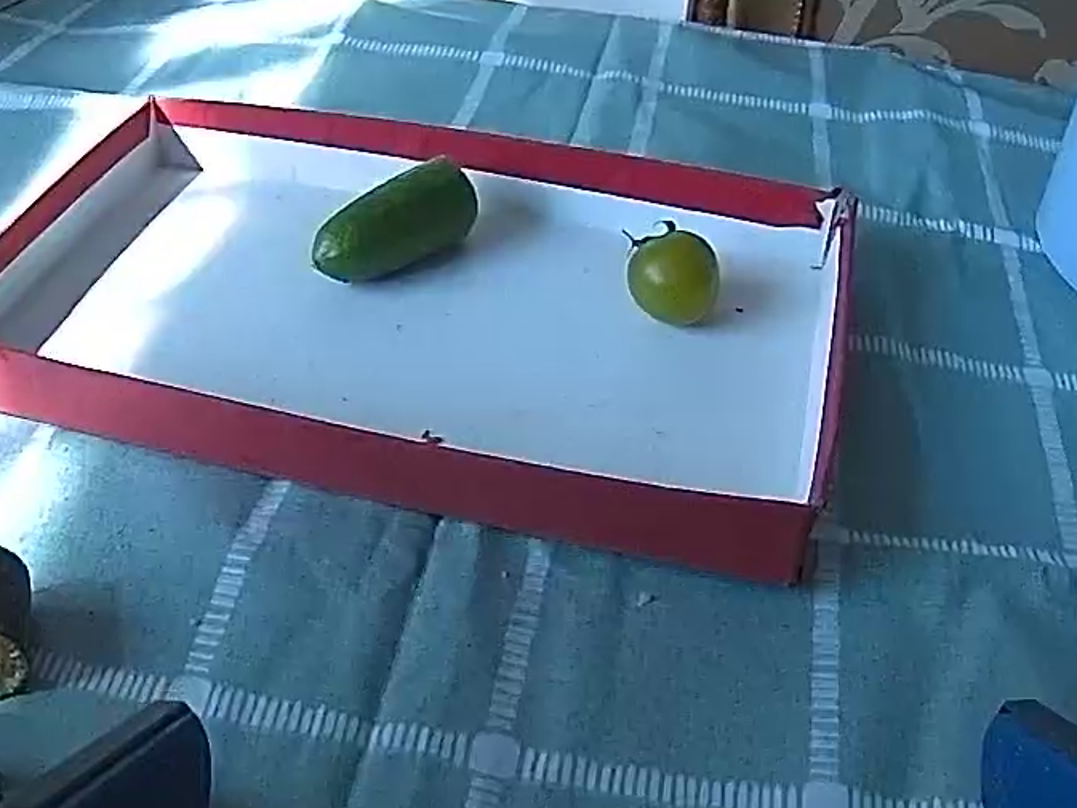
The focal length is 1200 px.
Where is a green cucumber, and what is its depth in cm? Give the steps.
Location: (416, 215)
Edge pixels: (314, 266), (473, 186)
Span in the image = √((473 − 314)² + (266 − 186)²) = 178 px
Actual span ≈ 7.0 cm
Distance from the camera = focal length × actual span ÷ span in the image = 1200 × 7.0 ÷ 178 = 47.2 cm
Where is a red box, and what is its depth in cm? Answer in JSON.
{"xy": [149, 303], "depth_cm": 44.2}
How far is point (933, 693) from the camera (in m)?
0.341
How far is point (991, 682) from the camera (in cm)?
34.4
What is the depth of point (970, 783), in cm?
31.6
